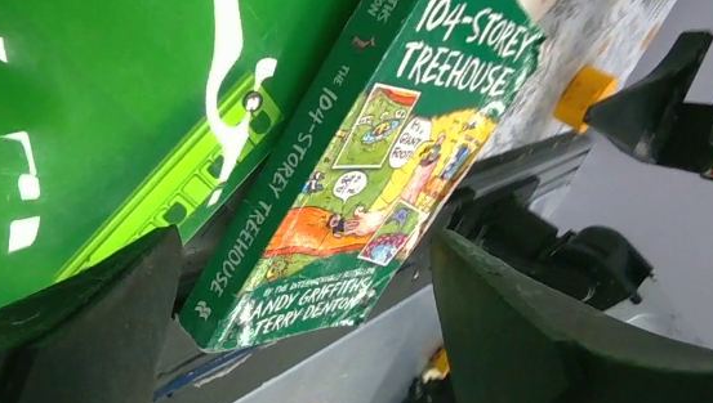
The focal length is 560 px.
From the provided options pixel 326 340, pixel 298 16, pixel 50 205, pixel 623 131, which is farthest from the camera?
pixel 326 340

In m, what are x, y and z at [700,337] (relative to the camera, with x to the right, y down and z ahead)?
(0.470, 0.186, 0.808)

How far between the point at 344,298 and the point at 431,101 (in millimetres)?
125

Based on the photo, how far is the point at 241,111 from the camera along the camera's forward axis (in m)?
0.209

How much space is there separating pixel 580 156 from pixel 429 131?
0.622 metres

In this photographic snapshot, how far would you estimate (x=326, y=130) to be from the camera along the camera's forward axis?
0.211m

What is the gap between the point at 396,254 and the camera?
1.071 feet

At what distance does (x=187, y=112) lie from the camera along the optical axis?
191 mm

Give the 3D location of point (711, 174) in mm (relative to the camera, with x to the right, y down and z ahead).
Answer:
(234, -19, 385)

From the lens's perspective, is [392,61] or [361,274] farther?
[361,274]

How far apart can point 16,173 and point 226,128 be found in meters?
0.075

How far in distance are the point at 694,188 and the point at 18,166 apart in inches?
32.61

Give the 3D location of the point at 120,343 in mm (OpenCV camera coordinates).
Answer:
(-44, 26, 101)

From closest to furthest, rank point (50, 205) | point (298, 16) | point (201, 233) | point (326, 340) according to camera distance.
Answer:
point (50, 205), point (298, 16), point (201, 233), point (326, 340)

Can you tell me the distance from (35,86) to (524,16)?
0.219 m

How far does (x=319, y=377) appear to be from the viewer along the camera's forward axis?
0.513 metres

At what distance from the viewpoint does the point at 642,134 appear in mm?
401

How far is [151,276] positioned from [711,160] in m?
0.390

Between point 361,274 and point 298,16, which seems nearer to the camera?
point 298,16

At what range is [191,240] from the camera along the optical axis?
226 mm

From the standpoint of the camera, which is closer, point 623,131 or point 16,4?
point 16,4

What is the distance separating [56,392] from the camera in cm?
7.6

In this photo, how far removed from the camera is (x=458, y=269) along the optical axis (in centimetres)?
12.3
